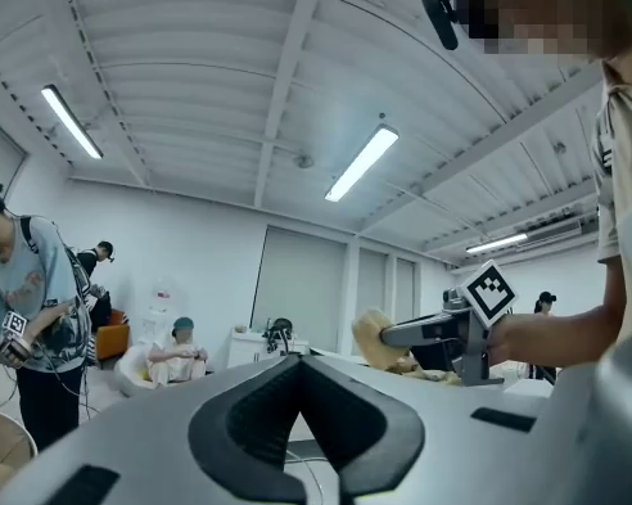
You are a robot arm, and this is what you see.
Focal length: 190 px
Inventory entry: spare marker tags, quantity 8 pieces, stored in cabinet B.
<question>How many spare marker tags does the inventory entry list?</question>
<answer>The entry lists 8 pieces.</answer>
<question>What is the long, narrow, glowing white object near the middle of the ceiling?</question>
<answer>A tube light fixture</answer>
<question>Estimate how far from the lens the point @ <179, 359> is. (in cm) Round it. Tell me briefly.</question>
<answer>It's about 153 cm away.</answer>
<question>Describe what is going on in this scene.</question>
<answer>Several people are spread around a bright white room with a ribbed ceiling and long tube lights. Black gripper jaws fill the bottom centre, and on the right someone's arm reaches in with a gripper device that is holding something tan. In the background, one person sits low against the wall while others stand.</answer>
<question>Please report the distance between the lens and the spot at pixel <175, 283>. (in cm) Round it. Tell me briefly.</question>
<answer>Close to 229 cm.</answer>
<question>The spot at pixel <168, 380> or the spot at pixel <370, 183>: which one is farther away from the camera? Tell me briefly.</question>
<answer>The more distant is the spot at pixel <370, 183>.</answer>
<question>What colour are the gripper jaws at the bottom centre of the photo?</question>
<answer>The gripper jaws are black.</answer>
